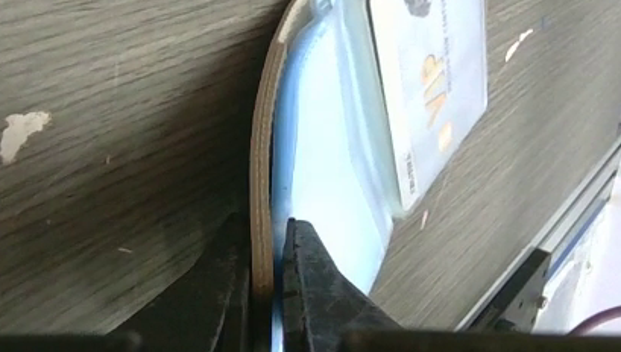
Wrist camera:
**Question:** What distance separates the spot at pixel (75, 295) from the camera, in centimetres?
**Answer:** 12.6 cm

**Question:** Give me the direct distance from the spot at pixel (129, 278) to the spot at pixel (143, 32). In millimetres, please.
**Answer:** 52 mm

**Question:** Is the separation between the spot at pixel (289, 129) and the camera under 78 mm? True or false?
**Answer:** false

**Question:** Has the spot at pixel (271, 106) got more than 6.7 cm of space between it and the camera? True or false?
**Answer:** true

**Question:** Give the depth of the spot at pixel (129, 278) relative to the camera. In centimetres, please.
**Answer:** 13.7 cm

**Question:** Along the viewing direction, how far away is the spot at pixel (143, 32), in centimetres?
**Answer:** 11.8 cm

